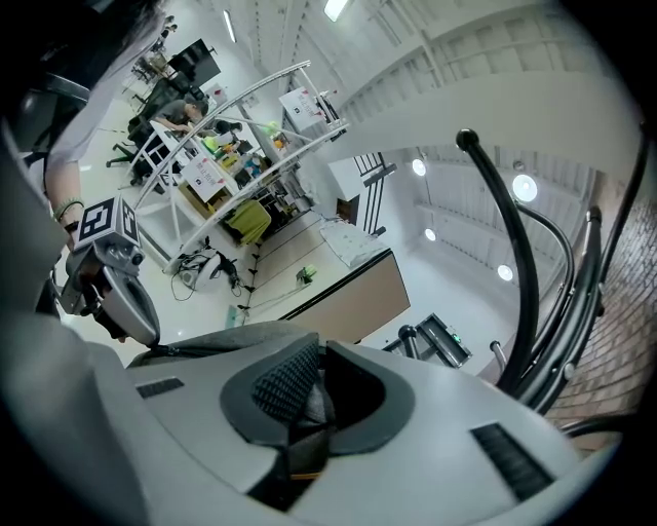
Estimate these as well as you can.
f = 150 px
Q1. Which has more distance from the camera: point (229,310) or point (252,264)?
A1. point (252,264)

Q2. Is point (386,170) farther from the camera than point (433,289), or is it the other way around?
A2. point (433,289)

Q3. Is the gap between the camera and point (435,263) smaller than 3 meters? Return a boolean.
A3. False

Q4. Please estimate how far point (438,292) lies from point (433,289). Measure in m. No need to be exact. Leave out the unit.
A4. 0.2

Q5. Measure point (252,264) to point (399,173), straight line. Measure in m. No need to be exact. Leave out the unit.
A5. 5.0

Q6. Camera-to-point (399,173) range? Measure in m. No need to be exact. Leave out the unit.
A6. 4.3

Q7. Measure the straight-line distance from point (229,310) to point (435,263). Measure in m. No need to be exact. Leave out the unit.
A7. 6.0

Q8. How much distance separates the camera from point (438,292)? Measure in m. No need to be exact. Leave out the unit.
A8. 4.3

